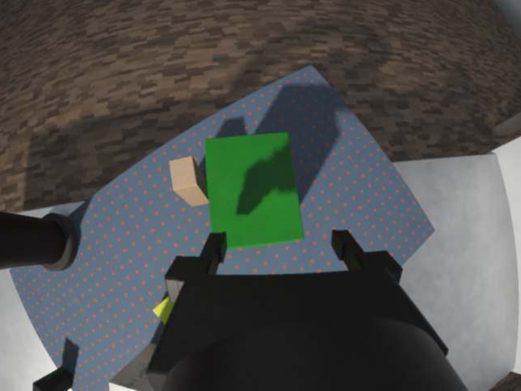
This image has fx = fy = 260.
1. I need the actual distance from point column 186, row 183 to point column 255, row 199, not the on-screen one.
4 inches
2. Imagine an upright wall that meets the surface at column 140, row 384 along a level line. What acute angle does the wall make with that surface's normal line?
90°
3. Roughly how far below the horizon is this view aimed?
78°
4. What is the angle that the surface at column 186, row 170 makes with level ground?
0°
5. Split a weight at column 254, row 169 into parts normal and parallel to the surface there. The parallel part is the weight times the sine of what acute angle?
0°
